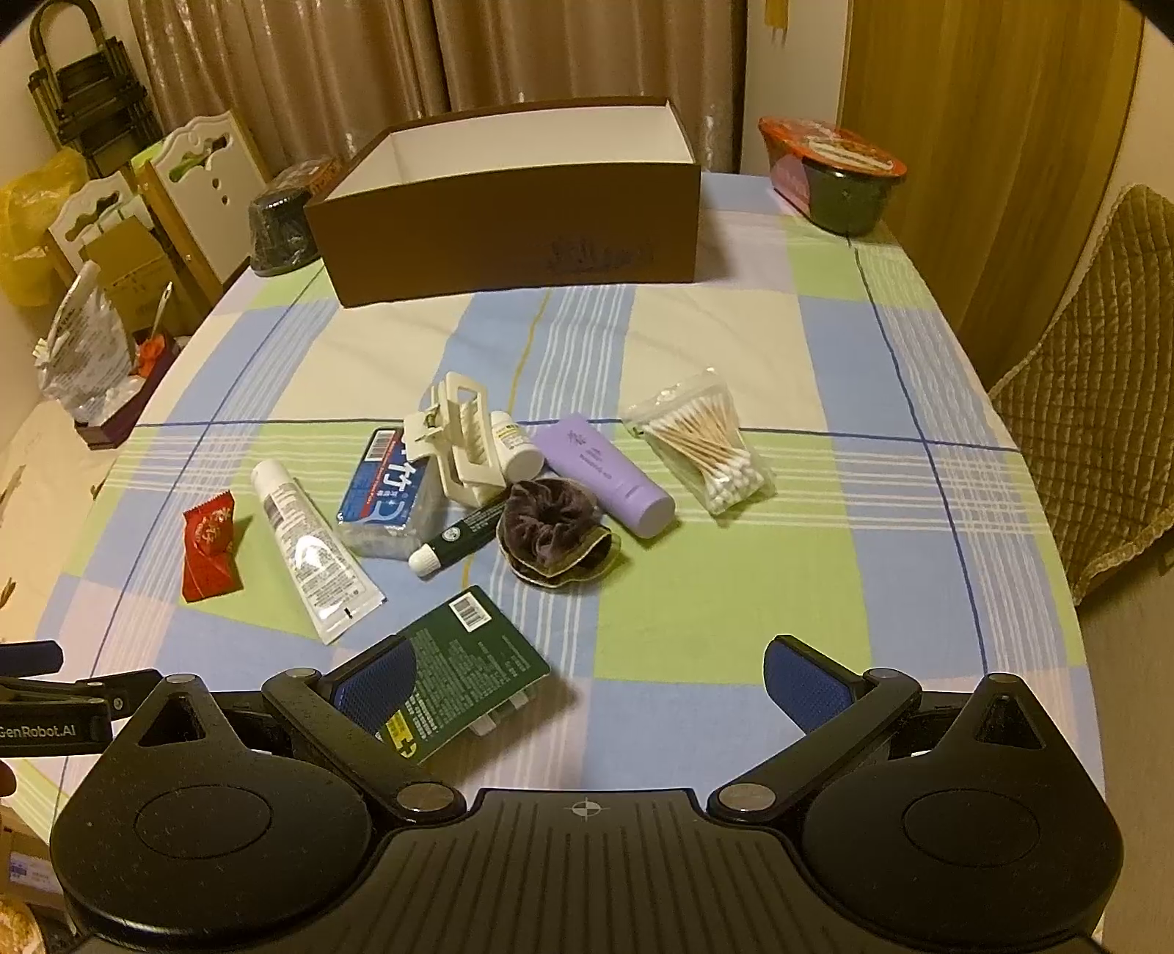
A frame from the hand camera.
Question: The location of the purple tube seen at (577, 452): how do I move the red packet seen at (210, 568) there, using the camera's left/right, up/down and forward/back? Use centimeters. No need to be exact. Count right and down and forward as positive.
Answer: [+23, -7, +3]

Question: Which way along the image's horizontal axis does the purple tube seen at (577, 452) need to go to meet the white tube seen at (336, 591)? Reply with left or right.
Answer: left

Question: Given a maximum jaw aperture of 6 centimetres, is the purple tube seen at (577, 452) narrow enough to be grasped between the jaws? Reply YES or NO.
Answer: YES

